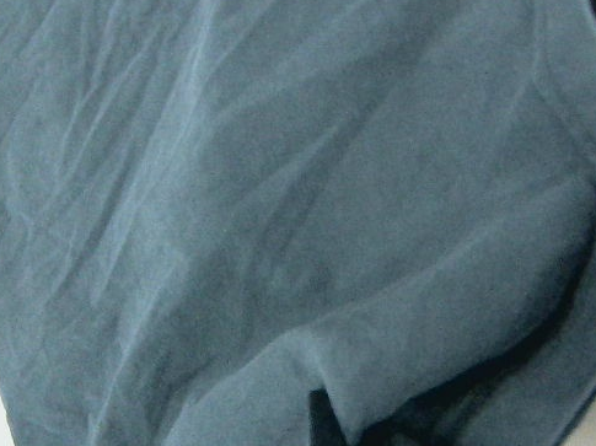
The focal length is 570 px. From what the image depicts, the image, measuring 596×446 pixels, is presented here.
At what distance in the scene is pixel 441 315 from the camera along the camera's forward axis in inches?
5.79

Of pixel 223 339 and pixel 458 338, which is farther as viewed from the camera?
pixel 223 339

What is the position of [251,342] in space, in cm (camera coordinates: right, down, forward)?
(-1.6, 4.0, 18.9)

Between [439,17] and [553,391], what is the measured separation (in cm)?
10.5

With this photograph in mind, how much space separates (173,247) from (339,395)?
9.1cm

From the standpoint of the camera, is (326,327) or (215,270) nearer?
(326,327)

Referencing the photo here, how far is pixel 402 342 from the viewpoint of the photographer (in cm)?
14.5

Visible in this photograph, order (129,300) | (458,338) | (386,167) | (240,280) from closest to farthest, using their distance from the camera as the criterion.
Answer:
(458,338) → (386,167) → (240,280) → (129,300)

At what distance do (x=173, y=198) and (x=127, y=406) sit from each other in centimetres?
8.3

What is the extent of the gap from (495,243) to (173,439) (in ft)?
0.43

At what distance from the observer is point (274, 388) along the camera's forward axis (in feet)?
0.55

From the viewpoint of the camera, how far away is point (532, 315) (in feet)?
0.48

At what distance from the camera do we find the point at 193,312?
0.20 metres

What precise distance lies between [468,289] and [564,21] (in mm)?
74

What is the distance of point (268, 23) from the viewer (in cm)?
18.3

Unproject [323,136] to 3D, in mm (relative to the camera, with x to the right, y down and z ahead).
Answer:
(8, -27, 175)

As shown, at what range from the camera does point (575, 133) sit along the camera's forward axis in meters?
0.15

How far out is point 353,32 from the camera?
0.17 meters

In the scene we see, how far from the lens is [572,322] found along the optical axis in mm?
148

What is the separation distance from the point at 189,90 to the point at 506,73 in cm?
10.7

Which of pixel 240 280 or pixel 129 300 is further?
pixel 129 300

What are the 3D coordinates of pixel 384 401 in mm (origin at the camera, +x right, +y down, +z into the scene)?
(21, 43, 137)

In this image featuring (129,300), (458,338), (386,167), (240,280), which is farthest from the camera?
(129,300)
